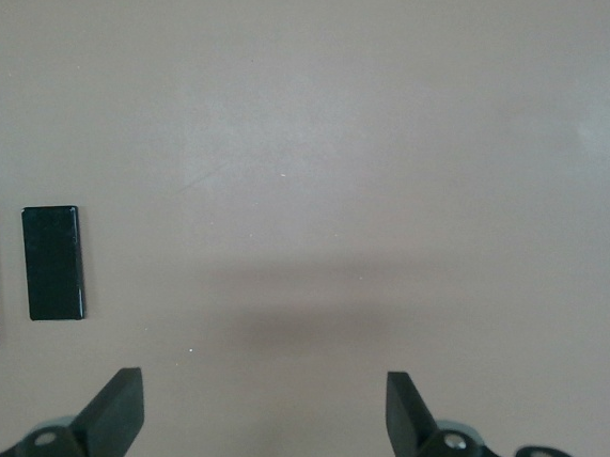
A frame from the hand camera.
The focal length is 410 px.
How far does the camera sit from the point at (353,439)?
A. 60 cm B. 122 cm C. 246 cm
A
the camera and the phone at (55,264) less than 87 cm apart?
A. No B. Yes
B
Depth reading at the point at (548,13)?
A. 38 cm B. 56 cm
B
